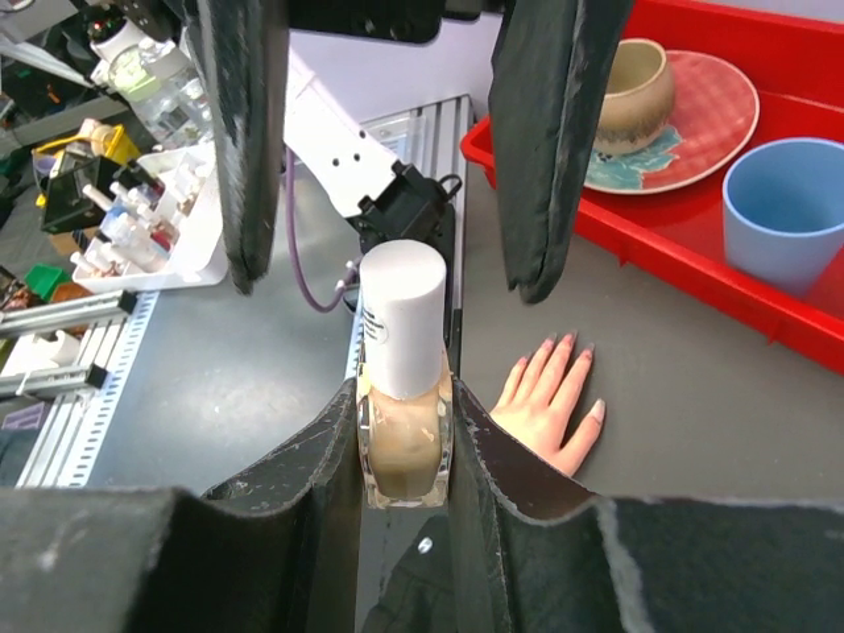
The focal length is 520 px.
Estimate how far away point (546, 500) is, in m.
0.073
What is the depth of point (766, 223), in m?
0.411
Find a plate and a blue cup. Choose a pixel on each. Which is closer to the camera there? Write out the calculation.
Plate: pixel (693, 111), depth ~ 56.4 cm
Blue cup: pixel (787, 212), depth ~ 40.0 cm
Compare the depths: 40.0 < 56.4
Closer: blue cup
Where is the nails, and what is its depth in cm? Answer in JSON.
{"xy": [570, 343], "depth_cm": 48.6}
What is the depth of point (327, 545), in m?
0.074
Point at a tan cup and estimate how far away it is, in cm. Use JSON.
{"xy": [632, 78], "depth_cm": 53.4}
